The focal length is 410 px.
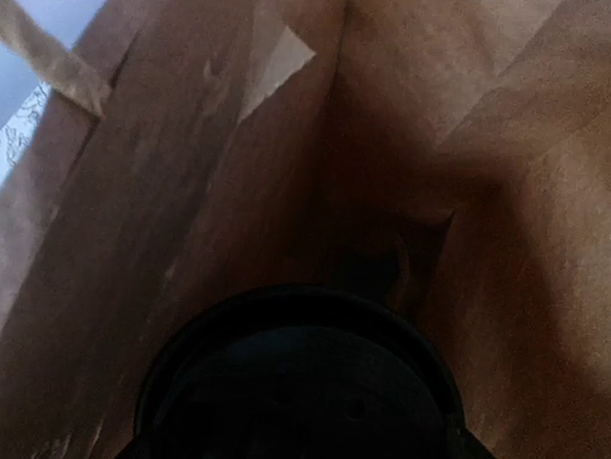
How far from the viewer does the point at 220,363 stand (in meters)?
0.08

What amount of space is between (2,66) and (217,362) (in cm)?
58.0

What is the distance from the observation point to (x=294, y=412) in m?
0.08

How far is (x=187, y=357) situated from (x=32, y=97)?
54.7cm

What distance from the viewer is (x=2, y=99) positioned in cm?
45.0

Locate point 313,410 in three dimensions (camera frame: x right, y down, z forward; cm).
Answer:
(0.2, 3.7, 8.0)

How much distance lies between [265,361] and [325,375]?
0.042 feet

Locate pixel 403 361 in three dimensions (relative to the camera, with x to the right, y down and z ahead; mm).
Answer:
(21, 28, 84)

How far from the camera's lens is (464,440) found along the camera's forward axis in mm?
72

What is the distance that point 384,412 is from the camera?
0.08 metres

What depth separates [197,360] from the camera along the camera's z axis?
82 mm

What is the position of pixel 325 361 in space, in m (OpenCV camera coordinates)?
(0.004, 0.027, 0.082)

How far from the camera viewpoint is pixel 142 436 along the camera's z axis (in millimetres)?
73

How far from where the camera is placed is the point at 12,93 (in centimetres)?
45.5

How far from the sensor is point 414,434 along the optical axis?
0.08 meters
